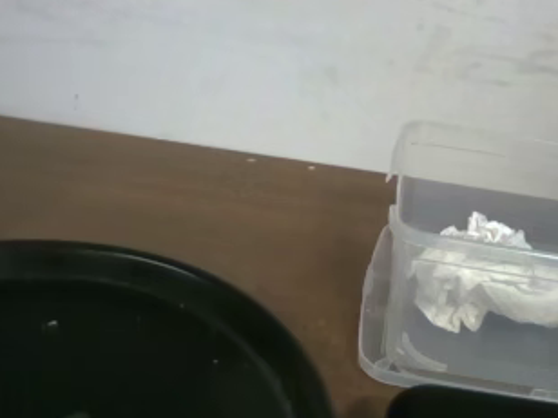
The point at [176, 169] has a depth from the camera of 606 mm.
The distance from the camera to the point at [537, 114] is 556 mm.
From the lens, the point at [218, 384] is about 337 mm away.
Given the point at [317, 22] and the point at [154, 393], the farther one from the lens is the point at [317, 22].
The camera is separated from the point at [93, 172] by 587 mm.
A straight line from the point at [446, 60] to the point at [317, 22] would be 129 mm long.
